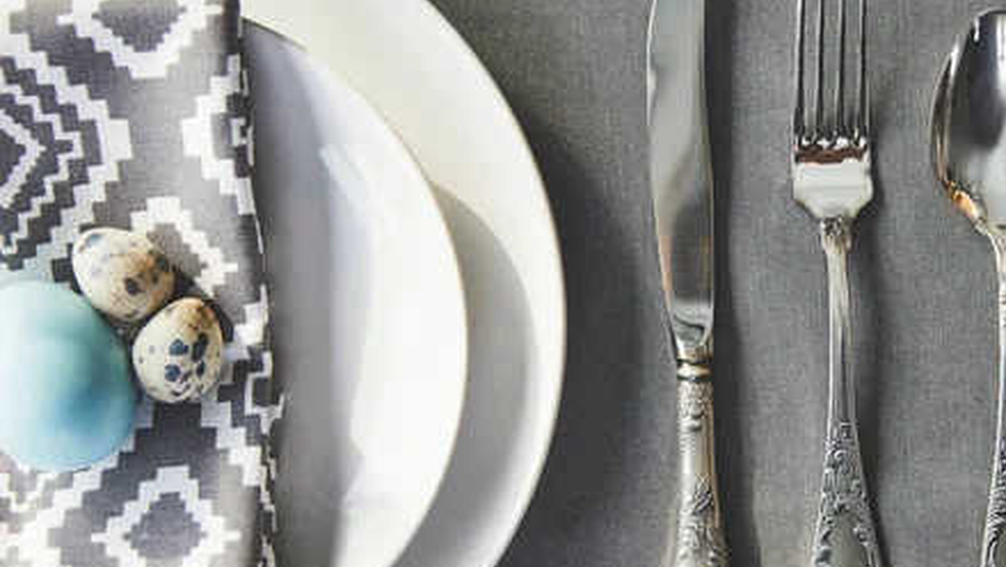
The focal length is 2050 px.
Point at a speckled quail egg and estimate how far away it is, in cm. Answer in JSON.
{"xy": [122, 273], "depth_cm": 58.1}
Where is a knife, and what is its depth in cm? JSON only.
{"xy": [689, 289], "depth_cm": 63.8}
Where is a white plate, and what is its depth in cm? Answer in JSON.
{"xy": [350, 334], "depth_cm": 61.2}
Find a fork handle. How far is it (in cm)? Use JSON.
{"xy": [842, 481], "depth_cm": 63.7}
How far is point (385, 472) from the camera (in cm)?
60.7
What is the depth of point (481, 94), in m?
0.629
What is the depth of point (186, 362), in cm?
58.2
